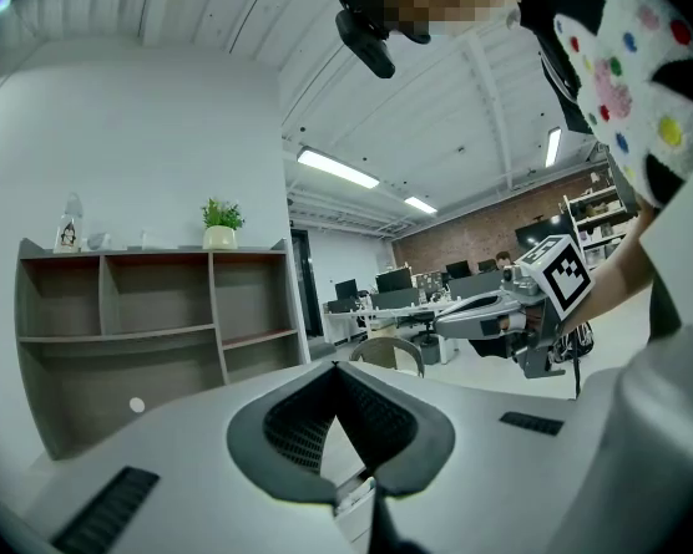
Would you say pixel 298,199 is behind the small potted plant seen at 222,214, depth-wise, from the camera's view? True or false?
True
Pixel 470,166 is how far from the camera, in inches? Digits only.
115.0
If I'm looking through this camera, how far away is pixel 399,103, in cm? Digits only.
163.8
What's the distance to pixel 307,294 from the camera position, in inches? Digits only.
157.0
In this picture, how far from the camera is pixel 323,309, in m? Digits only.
3.931
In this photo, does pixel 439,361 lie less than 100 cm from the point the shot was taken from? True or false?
False
